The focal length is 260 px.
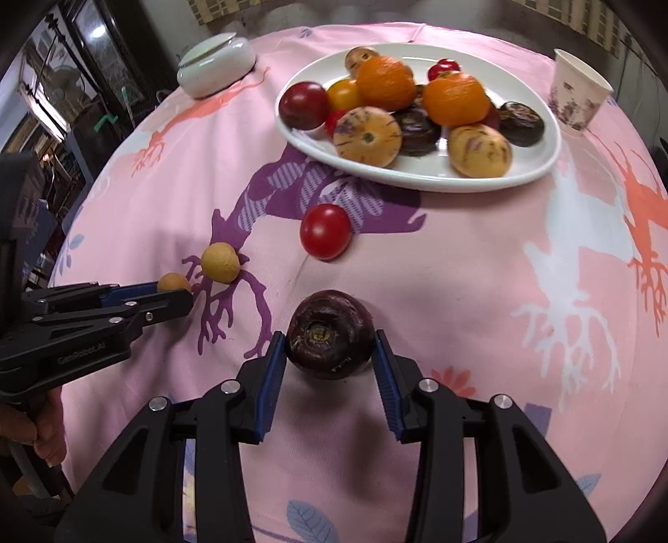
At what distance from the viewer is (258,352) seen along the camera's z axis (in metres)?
0.142

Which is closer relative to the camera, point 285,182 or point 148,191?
point 285,182

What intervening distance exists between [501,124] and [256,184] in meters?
0.209

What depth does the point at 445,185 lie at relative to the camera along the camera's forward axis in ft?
0.398

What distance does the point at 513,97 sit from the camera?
0.542 ft

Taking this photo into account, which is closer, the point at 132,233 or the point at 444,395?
the point at 444,395

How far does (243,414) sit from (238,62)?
0.452 metres

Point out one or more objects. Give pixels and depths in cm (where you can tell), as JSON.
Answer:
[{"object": "dark purple fruit", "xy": [330, 332], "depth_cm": 11.1}, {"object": "white oval plate", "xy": [534, 163]}, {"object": "paper cup", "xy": [578, 98]}, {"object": "white lidded bowl", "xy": [215, 62]}]

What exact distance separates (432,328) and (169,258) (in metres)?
0.205

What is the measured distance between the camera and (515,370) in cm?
10.7

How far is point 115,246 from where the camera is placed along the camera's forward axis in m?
0.216

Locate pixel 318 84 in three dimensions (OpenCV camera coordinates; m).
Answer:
(-0.009, -0.142, 0.155)

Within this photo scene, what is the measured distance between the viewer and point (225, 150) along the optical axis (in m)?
0.224

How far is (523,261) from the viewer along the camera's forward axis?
12.7cm

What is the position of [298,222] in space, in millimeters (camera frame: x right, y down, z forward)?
(-22, -35, 170)

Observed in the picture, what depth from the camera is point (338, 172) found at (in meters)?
0.180

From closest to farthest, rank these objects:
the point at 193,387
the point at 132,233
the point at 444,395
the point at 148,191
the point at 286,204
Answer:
the point at 444,395
the point at 193,387
the point at 286,204
the point at 132,233
the point at 148,191

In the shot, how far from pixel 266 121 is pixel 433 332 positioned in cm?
24.8
